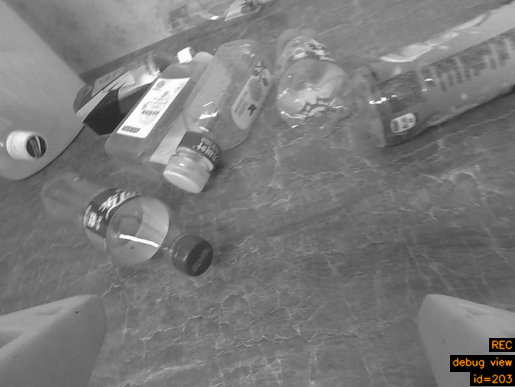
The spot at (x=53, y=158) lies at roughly 51.8 cm from the camera.
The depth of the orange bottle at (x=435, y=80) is 19.9 cm.
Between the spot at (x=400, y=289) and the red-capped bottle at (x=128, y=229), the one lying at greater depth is the red-capped bottle at (x=128, y=229).
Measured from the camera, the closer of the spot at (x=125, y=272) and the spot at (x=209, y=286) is the spot at (x=209, y=286).
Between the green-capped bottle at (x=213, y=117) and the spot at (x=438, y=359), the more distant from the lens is the green-capped bottle at (x=213, y=117).
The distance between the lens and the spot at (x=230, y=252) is 26.6 cm.
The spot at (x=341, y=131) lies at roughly 28.2 cm from the camera.
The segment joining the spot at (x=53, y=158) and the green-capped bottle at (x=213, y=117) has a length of 37.4 cm.
